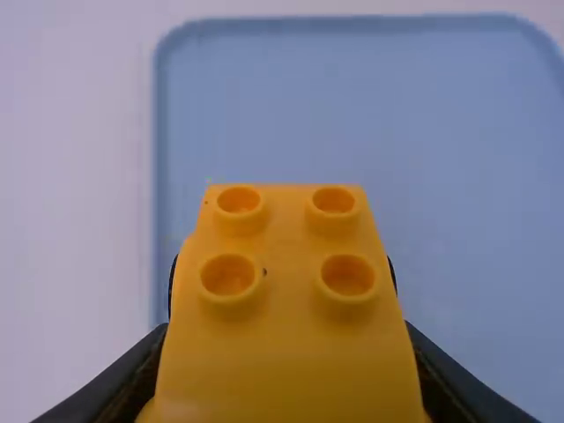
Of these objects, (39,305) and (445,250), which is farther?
(445,250)

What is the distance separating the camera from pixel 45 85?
0.683 ft

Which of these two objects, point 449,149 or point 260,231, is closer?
point 260,231

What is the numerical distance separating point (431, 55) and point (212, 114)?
0.521 feet

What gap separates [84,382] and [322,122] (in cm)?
18.3

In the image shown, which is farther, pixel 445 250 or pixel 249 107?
pixel 249 107

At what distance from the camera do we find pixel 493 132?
0.725ft

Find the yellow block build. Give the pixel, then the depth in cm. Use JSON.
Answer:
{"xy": [291, 335], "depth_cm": 6.0}

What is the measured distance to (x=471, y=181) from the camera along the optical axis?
0.206 meters

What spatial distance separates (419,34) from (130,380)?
275mm

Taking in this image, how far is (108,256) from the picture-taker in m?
0.174

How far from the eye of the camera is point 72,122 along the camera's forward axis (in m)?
0.200

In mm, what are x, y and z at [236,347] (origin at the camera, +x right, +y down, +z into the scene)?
(-8, 23, 59)

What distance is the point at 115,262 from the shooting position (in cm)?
17.3

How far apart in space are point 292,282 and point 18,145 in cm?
20.1

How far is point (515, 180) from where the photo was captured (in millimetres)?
210

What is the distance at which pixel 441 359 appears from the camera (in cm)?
6.5

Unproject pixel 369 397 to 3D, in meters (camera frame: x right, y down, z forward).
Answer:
(0.014, 0.029, 0.055)
